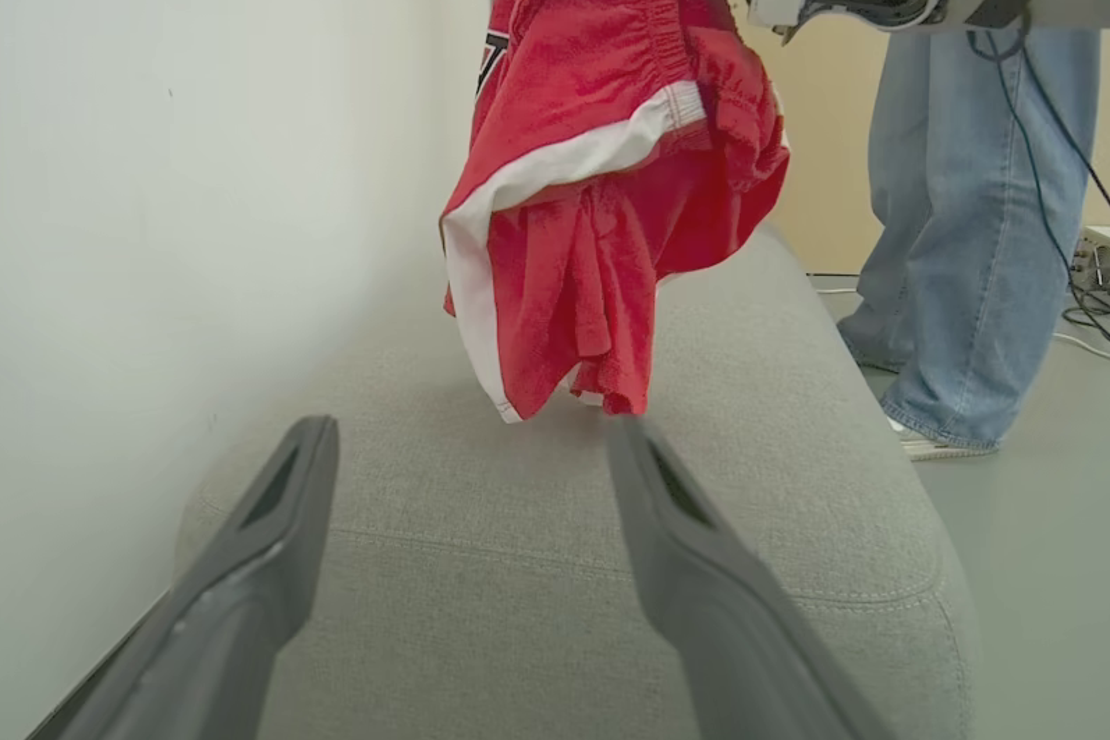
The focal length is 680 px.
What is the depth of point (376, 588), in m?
0.473
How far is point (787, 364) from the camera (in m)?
0.613
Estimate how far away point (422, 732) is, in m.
0.473
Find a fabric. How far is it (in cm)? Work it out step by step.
Position in the image: (965, 269)
Opposite edges: (932, 437), (994, 66)
Span in the image = √((994 - 932)² + (437 - 66)²) = 376 px
Actual span ≈ 55.4 cm
Depth = focal length · actual span / span in the image = 680 · 55.4 / 376 = 100.2 cm
